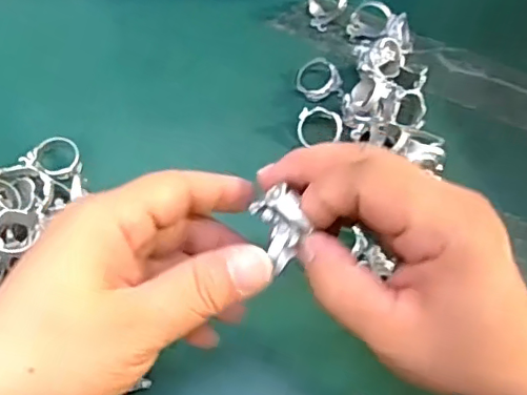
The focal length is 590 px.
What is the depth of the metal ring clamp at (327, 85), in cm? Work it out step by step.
Edges: (295, 80), (342, 80)
Physical size ≈ 2.9 cm
Size in pixels = 342 − 295 = 47 px
Distance = focal length × physical size / size in pixels = 590 × 2.9 / 47 = 36.4 cm
